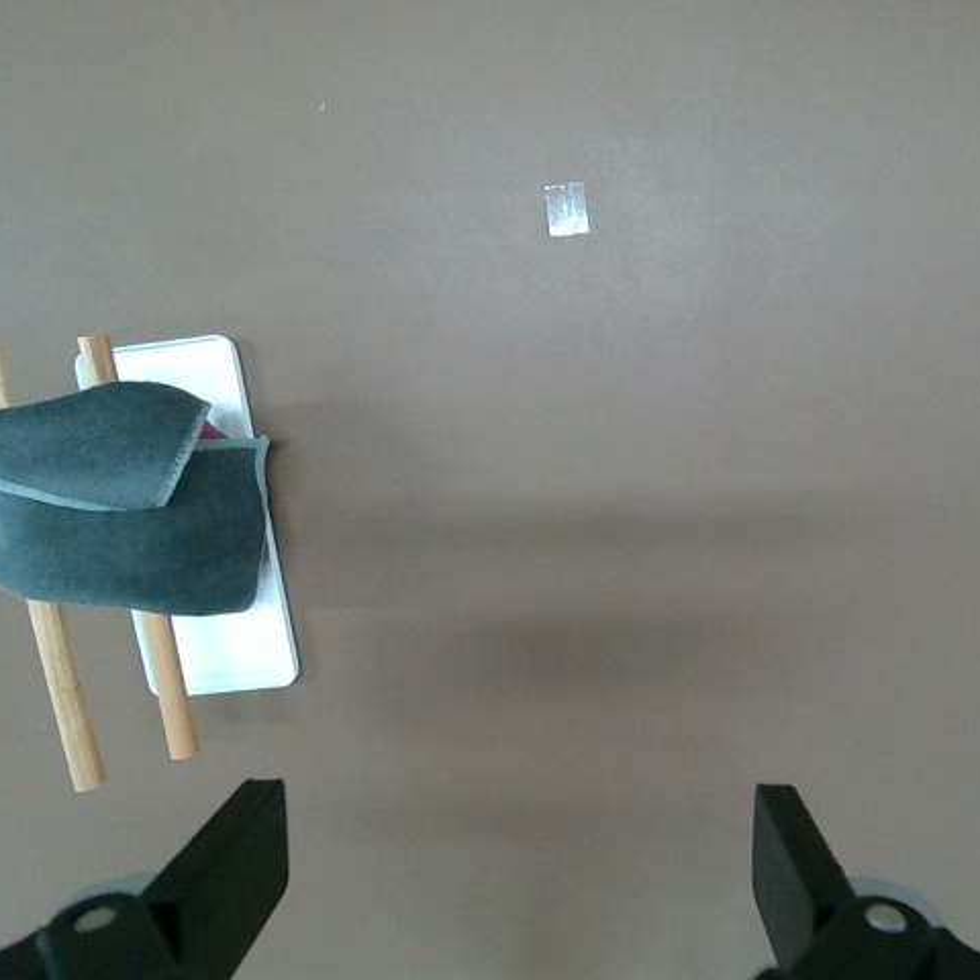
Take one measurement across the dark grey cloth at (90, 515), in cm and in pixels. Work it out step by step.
Physical span ≈ 11.1 cm
Edges: (90, 390), (90, 603)
Span in pixels = 603 - 390 = 213 px
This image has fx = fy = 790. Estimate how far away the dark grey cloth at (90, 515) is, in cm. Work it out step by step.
Distance = focal length × physical span / span in pixels = 790 × 11.1 / 213 = 41.2 cm
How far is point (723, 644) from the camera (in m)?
0.537
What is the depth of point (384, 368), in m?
0.513
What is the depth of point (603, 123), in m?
0.479
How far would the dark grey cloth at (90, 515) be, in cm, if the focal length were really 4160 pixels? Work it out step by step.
Distance = focal length × physical span / span in pixels = 4160 × 11.1 / 213 = 216.8 cm
